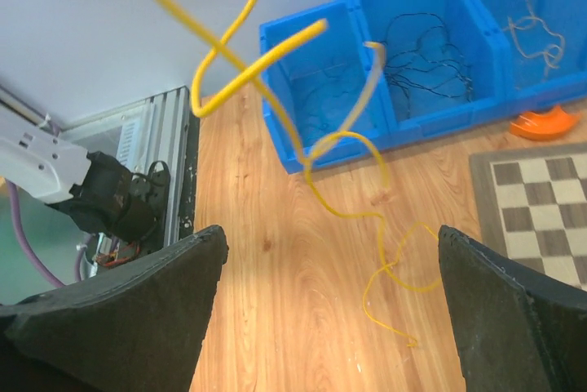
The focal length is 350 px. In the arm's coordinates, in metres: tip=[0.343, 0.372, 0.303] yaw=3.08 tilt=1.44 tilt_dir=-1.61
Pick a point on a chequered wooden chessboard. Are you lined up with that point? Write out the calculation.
Chequered wooden chessboard: pixel (584, 204)
Where the gripper would land, going straight down: (386, 344)
Offset right in the image ≈ 0.232 m
Offset up in the image ≈ 0.132 m
Image right, in the arm's axes = (cos(yaw), sin(yaw)) = (cos(3.08), sin(3.08)) = (-0.998, 0.062)
Image up, in the arm's axes = (-sin(yaw), cos(yaw)) = (-0.062, -0.998)
Move = offset right × image right + offset up × image up = 0.232 × (-0.998, 0.062) + 0.132 × (-0.062, -0.998) = (-0.240, -0.117) m
Target = tip + move = (0.343, 0.372) + (-0.240, -0.117) = (0.103, 0.255) m
Distance to move = √((-0.240)² + (-0.117)²) = 0.267 m
Lined up (within 0.02 m)? 0.267 ≥ 0.02, so no
